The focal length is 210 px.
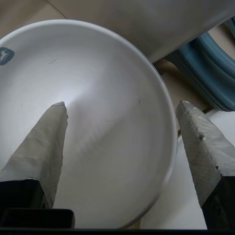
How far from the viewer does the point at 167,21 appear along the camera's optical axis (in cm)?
8.6

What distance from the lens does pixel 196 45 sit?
0.409 ft

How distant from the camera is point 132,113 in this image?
0.133 meters

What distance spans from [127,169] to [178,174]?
0.235 feet

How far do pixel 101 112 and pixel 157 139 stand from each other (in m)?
0.043

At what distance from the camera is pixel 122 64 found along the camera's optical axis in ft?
0.390

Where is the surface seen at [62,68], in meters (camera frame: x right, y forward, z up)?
(-0.034, 0.130, 0.030)

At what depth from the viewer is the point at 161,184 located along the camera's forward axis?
0.114m

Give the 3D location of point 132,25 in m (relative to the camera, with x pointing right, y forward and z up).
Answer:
(0.007, 0.105, 0.045)

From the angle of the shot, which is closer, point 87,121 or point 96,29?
point 96,29

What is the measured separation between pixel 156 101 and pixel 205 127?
2.8 centimetres

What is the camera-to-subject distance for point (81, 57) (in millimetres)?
124

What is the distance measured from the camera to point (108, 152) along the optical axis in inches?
5.53

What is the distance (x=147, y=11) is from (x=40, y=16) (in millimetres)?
127

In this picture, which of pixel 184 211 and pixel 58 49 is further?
pixel 184 211

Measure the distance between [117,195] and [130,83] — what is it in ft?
0.217

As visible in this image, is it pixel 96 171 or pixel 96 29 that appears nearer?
pixel 96 29

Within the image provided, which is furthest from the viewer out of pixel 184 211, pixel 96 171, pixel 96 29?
pixel 184 211

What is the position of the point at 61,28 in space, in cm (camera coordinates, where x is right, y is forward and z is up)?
(-2.9, 10.8, 4.6)

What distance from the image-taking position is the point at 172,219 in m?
0.182

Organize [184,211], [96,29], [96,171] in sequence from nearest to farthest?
[96,29] → [96,171] → [184,211]

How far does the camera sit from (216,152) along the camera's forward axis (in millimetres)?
89
